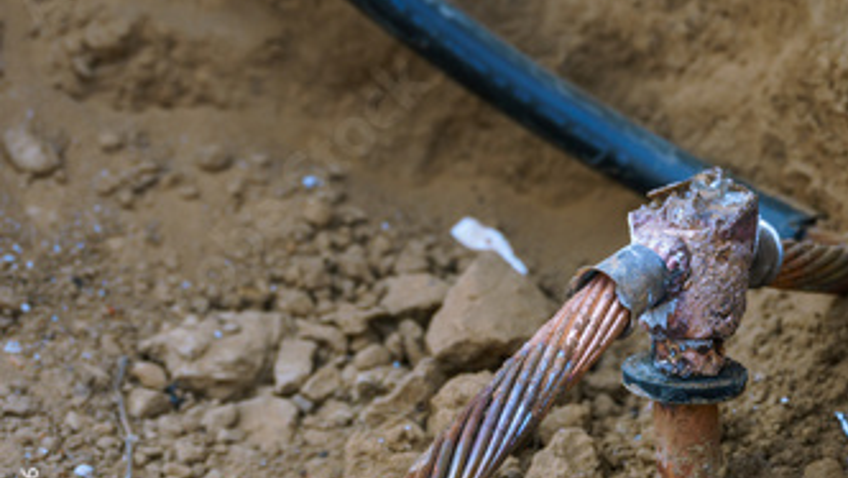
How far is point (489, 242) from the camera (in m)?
0.940
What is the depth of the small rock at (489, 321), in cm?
86.6
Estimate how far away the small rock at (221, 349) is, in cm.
87.5
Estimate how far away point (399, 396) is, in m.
0.853
